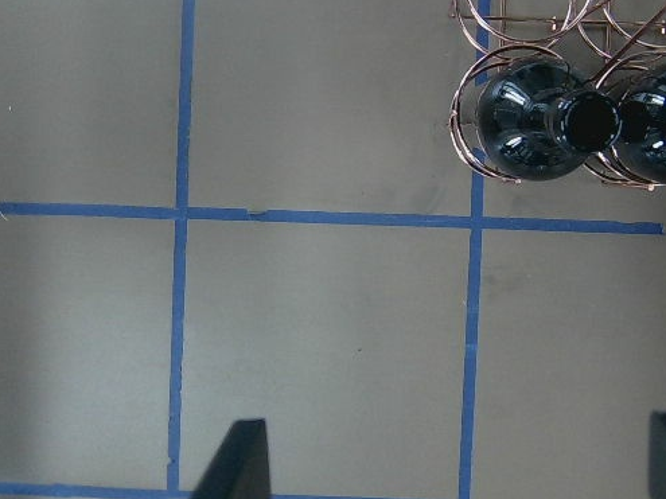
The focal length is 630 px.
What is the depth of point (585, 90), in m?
0.259
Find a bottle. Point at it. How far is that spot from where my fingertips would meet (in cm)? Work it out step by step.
Where the fingertips would meet: at (453, 424), depth: about 16.0 cm
Bottle: at (553, 114), depth: about 27.3 cm
Ahead = object depth - fingertip depth = 27.3 - 16.0 = 11.3 cm
Right of the fingertips: about 5.2 cm
Down from the fingertips: about -9.4 cm
Straight-line distance = sqrt(ahead^2 + right^2 + down^2) = sqrt(11.3^2 + 5.2^2 + (-9.4)^2) = 15.6 cm
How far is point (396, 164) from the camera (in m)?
0.516
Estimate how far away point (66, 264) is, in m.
0.521
